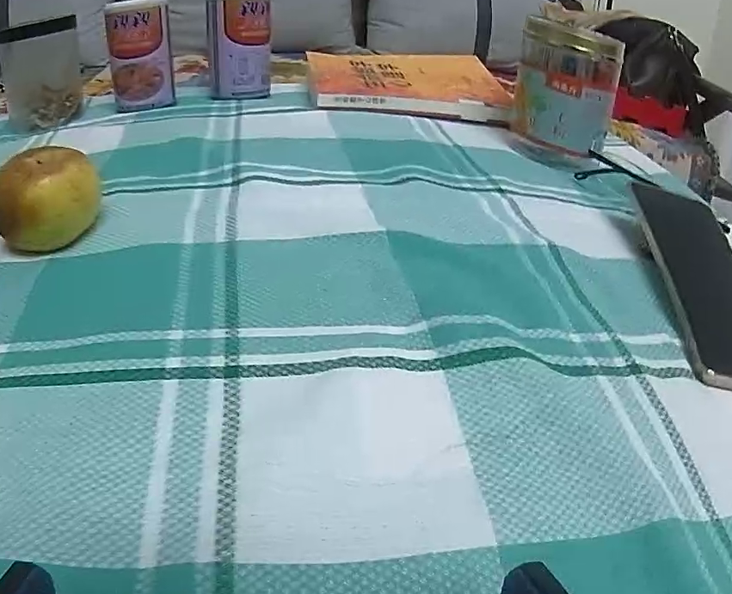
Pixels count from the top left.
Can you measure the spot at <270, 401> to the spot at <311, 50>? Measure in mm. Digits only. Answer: 1265
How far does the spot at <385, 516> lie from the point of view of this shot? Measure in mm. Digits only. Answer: 146
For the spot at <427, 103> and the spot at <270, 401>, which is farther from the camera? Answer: spot at <427, 103>
